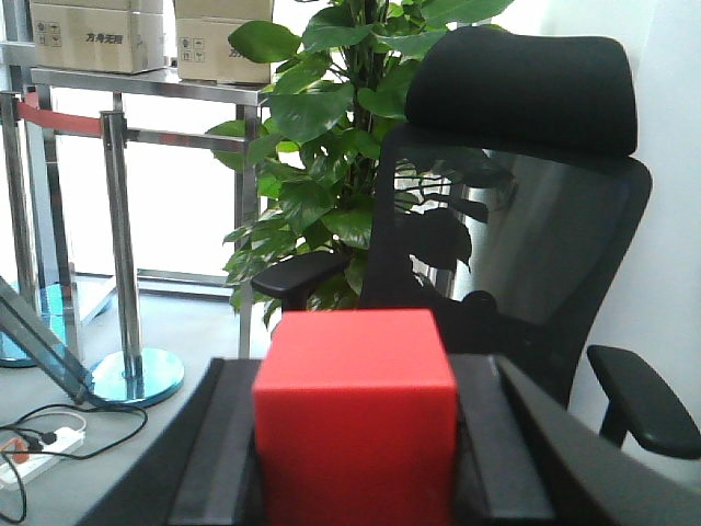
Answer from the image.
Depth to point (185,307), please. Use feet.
Point (185,307) sits about 7.5 feet away.
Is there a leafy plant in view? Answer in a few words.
Yes, there is.
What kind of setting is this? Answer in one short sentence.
It is a bright indoor room with a grey floor, like an office or lab.
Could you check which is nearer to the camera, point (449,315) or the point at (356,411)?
The point at (356,411) is the nearer one.
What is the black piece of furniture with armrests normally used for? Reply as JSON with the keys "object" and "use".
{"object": "office chair", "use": "sitting on, usually at a desk"}
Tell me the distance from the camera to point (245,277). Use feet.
Around 4.6 feet.
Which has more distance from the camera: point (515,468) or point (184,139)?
That would be point (184,139).
